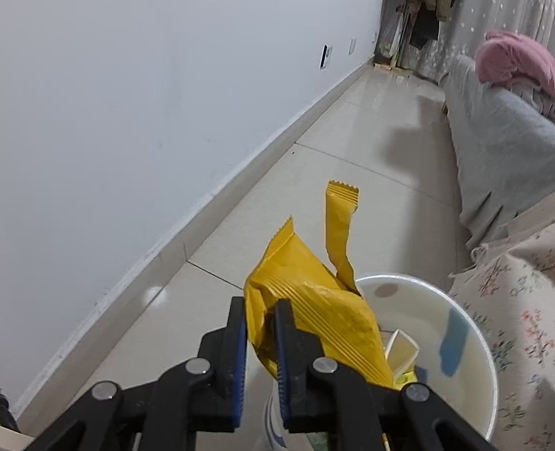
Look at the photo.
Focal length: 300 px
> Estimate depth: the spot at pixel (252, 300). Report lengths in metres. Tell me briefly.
0.116 m or so.
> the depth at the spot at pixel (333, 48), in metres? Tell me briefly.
Somewhere near 1.034 m.
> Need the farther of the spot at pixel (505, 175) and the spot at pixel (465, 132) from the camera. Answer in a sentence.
That would be the spot at pixel (465, 132).
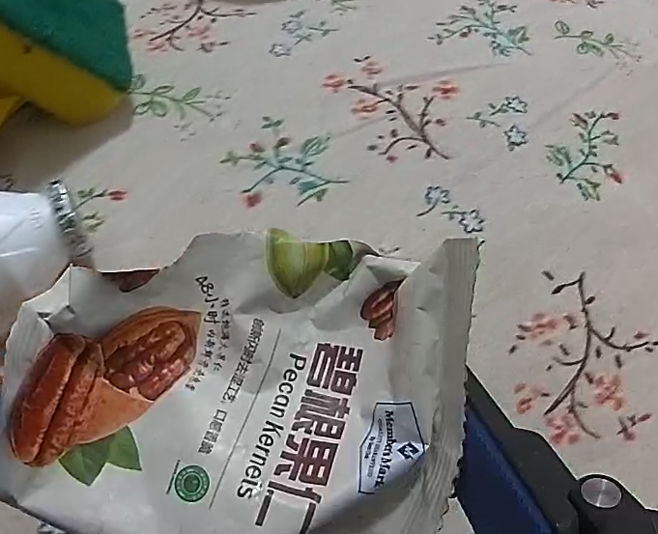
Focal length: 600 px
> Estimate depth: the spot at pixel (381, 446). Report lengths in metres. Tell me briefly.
0.100 m or so.
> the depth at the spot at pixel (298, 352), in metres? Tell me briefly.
Somewhere near 0.110 m.
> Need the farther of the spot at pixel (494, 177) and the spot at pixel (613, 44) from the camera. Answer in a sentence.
That would be the spot at pixel (613, 44).
